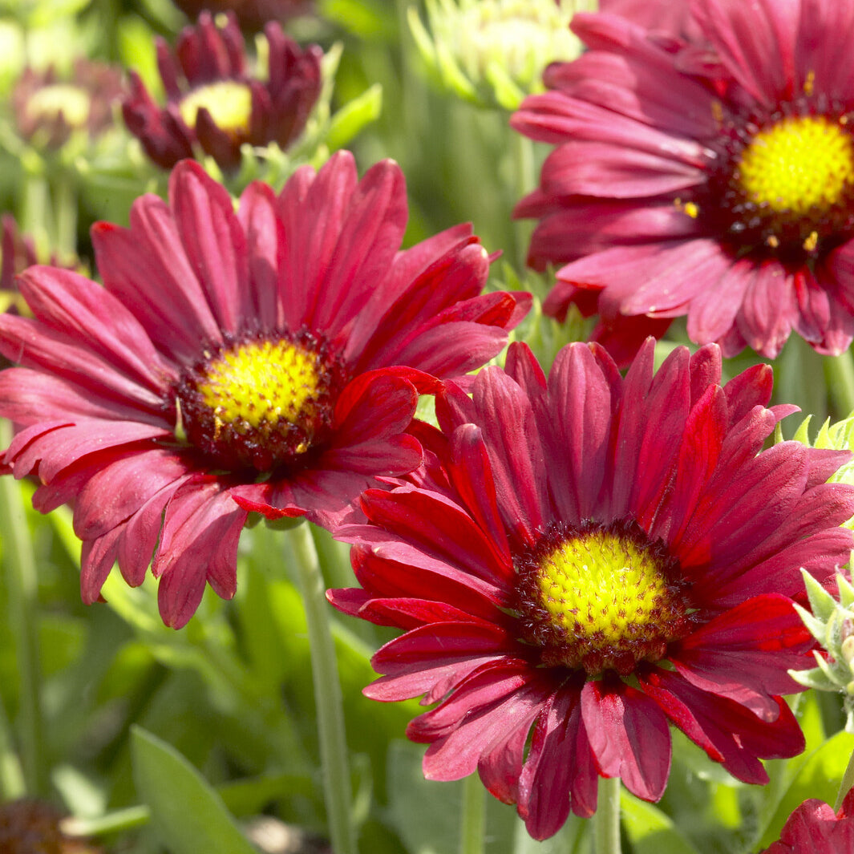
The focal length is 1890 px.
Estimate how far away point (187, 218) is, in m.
0.308
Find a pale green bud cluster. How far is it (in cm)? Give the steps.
Position in the image: (499, 35)
Endpoints: (422, 54), (596, 4)
Apparent span = √((596 − 422)² + (54 − 4)²) = 181 px
Actual span ≈ 3.7 cm
Distance = focal length × actual span ÷ apparent span = 1890 × 3.7 ÷ 181 = 38.6 cm
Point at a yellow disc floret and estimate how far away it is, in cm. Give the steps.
Position in the image: (600, 597)
Endpoints: (520, 580), (686, 618)
Apparent span = √((686 − 520)² + (618 − 580)²) = 170 px
Actual span ≈ 2.5 cm
Distance = focal length × actual span ÷ apparent span = 1890 × 2.5 ÷ 170 = 27.8 cm
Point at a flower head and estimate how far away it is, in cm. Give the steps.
Position in the image: (597, 574)
Endpoints: (409, 728), (790, 408)
Apparent span = √((790 − 409)² + (728 − 408)²) = 498 px
Actual span ≈ 6.9 cm
Distance = focal length × actual span ÷ apparent span = 1890 × 6.9 ÷ 498 = 26.2 cm
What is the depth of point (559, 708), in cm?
26.0
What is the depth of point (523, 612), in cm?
27.5
